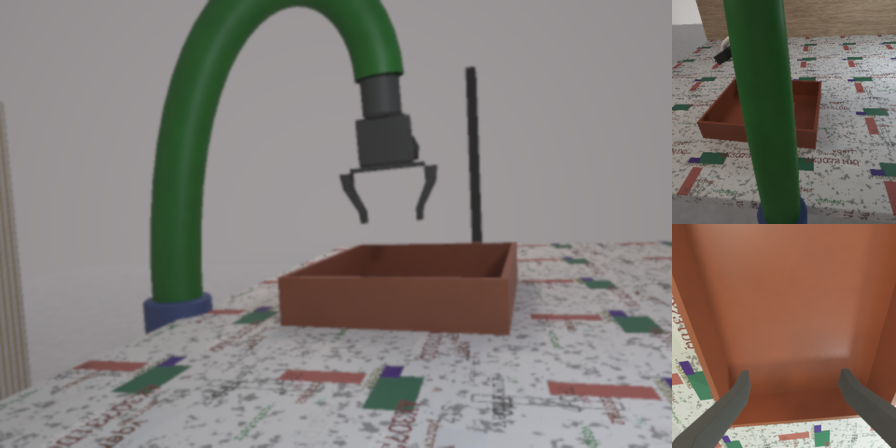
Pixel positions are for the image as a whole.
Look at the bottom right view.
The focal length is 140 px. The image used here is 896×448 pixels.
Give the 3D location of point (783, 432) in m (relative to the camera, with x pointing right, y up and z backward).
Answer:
(-0.002, -0.221, -0.333)

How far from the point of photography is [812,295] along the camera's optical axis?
0.19 m

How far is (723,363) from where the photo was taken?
0.21 metres

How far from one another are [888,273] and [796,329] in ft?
0.44

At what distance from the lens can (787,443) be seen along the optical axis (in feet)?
1.16

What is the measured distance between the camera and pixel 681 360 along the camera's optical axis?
0.739ft

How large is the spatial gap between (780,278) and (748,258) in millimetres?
43

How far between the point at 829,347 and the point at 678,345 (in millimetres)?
232

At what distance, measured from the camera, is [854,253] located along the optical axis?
172 mm

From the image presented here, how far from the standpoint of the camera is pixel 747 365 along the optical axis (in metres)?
0.23

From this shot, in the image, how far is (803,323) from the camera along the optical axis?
208 mm

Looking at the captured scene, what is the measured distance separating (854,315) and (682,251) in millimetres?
216

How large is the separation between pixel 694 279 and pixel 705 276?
21 mm

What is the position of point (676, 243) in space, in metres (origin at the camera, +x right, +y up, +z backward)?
(-0.098, 0.085, -0.128)

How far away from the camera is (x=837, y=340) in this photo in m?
0.23

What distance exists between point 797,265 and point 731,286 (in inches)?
3.35

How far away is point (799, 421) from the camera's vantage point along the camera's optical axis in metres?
0.22

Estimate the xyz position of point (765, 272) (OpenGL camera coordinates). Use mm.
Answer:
(-22, 77, -173)
